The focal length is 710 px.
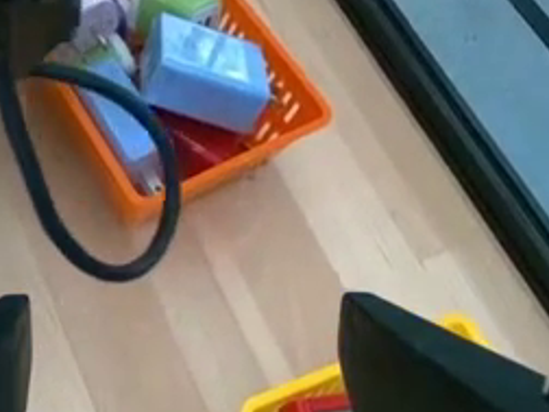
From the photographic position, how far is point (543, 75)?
1824mm

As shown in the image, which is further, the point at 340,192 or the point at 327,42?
the point at 327,42

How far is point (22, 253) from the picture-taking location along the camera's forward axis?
1.072 ft

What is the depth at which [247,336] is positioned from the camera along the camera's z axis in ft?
1.135

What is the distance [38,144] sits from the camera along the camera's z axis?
35.6 centimetres

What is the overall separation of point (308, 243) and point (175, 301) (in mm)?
81

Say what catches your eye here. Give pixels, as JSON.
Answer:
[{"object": "black cable", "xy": [35, 188]}]

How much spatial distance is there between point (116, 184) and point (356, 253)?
5.49 inches

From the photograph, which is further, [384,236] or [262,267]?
[384,236]

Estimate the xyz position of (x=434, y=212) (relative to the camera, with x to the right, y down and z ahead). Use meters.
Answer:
(0.086, 0.004, 0.417)

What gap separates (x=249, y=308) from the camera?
35.4cm

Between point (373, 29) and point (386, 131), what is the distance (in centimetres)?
6.8

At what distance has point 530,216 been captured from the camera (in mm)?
415

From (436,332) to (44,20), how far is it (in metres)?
0.137

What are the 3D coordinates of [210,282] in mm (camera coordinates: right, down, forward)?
(-33, 38, 353)

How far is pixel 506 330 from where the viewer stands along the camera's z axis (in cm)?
39.5

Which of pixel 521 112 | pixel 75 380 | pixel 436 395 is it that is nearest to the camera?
pixel 436 395

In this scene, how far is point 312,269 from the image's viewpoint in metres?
0.375
